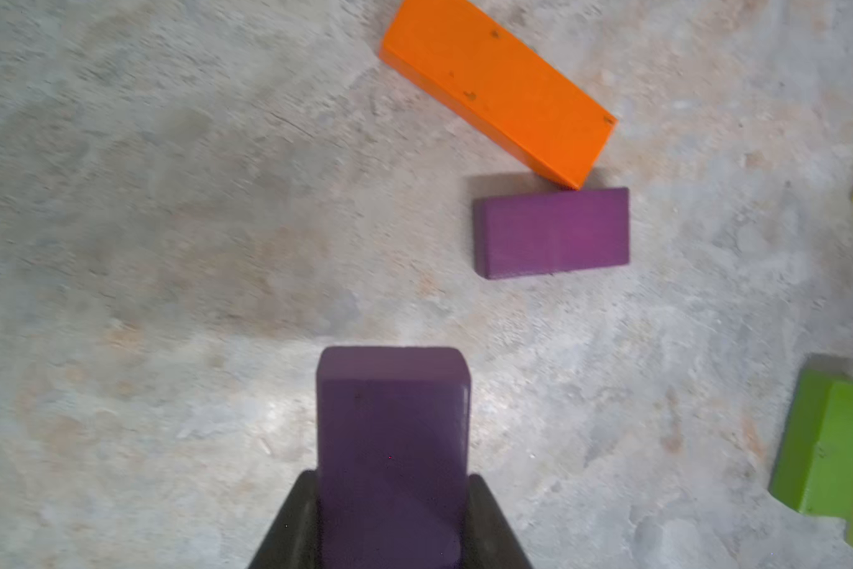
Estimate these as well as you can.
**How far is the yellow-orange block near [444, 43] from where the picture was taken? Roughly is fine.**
Approx. 14 cm

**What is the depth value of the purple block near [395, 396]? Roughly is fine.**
Approx. 8 cm

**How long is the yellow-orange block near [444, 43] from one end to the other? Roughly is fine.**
Approx. 9 cm

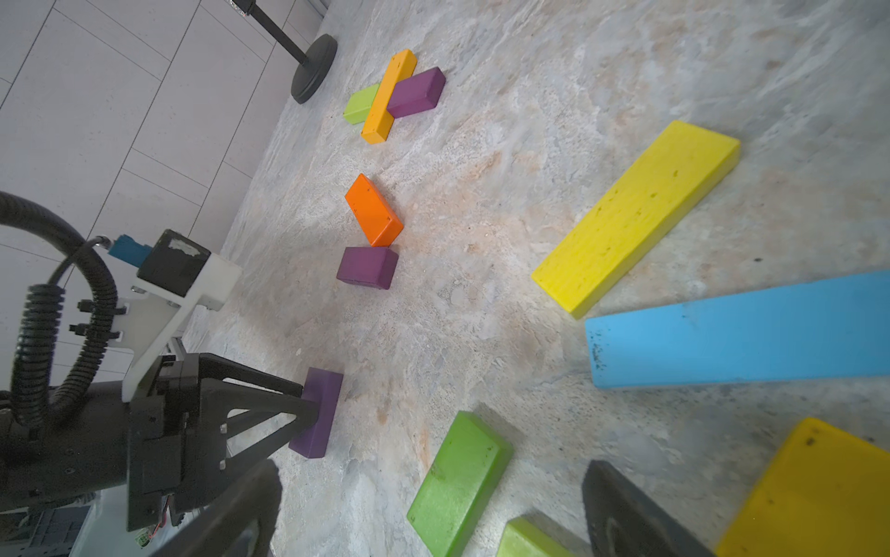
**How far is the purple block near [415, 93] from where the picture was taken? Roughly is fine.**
Approx. 29 cm

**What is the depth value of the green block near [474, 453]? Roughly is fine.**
Approx. 16 cm

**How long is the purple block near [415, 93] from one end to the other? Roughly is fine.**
Approx. 6 cm

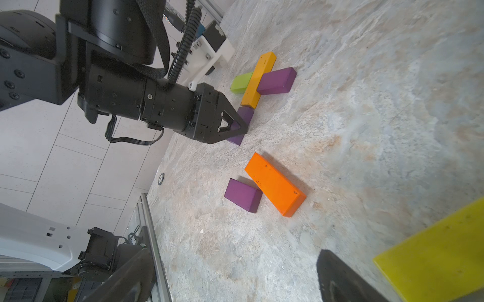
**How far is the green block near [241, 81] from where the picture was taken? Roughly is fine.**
Approx. 34 cm

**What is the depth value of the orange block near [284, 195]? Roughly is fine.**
Approx. 18 cm

